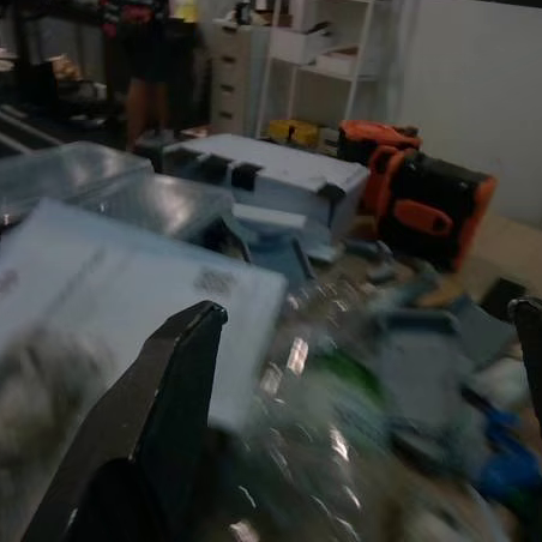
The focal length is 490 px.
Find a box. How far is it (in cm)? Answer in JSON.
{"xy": [268, 175], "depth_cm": 44.0}
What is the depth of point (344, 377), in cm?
22.8
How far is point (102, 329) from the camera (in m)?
0.203
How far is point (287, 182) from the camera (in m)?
0.432
